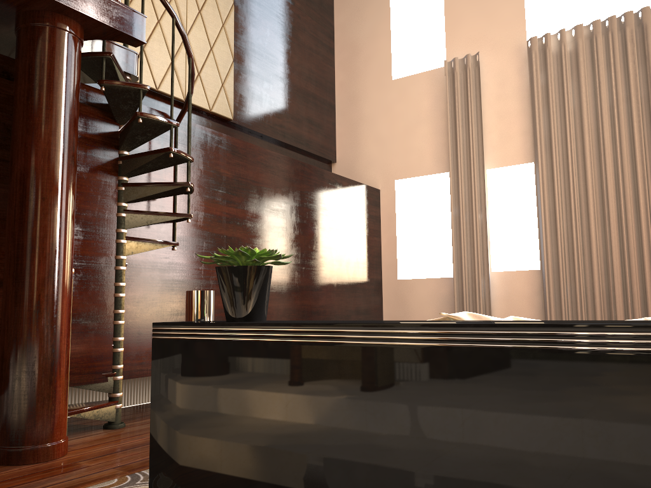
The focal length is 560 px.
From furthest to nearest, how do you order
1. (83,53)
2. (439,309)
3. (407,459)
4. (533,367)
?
1. (439,309)
2. (83,53)
3. (407,459)
4. (533,367)

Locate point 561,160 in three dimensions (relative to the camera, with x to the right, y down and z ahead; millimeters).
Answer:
(2253, -800, 5392)

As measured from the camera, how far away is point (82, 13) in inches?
113

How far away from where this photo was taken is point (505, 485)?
1.00m

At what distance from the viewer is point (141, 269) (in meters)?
3.64

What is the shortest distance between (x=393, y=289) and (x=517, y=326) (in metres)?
5.32

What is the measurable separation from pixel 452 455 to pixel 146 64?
13.9ft

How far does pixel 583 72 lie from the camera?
5294 mm

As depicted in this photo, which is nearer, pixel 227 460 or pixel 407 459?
pixel 407 459

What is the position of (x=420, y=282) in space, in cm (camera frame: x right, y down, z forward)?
(103, 42, 613)

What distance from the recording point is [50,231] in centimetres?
275

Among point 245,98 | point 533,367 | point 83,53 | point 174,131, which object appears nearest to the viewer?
point 533,367

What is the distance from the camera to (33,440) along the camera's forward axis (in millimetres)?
2615

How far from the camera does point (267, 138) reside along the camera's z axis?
5.88m

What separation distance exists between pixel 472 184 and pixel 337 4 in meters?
3.04

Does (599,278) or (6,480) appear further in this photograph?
(599,278)

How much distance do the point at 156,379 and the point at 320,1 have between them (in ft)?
20.6

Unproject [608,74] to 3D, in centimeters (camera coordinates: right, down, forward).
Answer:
(262, -157, 521)

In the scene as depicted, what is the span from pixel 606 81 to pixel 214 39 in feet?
12.0

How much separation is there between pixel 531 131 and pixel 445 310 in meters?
2.01

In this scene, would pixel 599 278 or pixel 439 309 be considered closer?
pixel 599 278

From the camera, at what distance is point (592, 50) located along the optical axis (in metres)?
5.29

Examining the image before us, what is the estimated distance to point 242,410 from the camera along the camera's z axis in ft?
4.43
